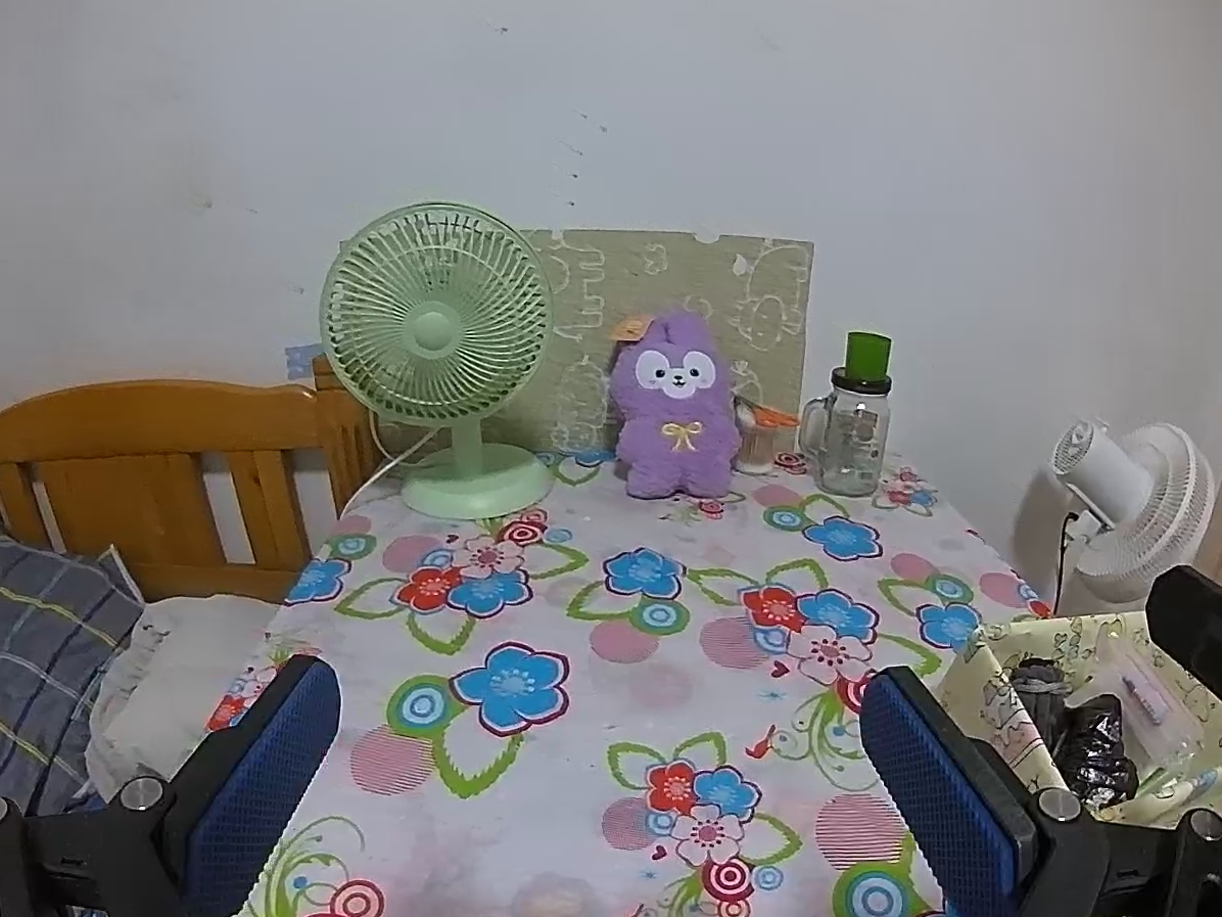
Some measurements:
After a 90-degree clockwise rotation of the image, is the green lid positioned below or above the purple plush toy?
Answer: below
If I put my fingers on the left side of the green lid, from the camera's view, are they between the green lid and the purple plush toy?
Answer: yes
